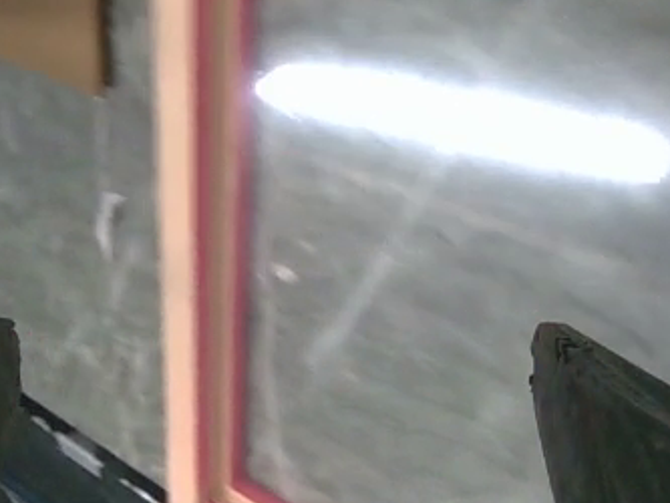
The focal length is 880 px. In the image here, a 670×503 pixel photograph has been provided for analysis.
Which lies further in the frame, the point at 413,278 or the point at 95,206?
the point at 95,206

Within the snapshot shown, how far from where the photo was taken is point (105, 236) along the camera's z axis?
329 millimetres

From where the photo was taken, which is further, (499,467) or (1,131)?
(1,131)

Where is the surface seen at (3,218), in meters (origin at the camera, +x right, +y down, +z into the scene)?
(-0.142, -0.014, 0.368)

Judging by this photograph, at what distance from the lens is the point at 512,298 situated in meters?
0.23

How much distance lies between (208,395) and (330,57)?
0.437ft

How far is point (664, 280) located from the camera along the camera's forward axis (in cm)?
20.6

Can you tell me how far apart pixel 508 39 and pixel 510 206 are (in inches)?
1.66

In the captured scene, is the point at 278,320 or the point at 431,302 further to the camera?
the point at 278,320

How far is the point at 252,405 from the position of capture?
1.034 feet

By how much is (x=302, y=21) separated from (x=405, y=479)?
5.81 inches

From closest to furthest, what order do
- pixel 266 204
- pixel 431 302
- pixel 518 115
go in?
1. pixel 518 115
2. pixel 431 302
3. pixel 266 204

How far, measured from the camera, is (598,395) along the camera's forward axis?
11.7cm

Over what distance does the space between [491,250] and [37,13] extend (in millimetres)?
177

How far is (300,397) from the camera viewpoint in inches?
11.76

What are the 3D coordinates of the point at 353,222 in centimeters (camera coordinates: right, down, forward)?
(0.5, -0.9, 25.5)

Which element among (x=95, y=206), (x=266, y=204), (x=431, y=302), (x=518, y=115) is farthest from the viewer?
(x=95, y=206)

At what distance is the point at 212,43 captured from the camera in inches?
9.93

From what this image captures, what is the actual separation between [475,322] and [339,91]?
74mm

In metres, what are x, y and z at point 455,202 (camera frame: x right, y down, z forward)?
(0.032, -0.013, 0.232)

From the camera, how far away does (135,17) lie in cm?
27.5

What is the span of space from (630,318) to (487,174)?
5.0cm

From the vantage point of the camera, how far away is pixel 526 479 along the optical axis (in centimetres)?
25.4
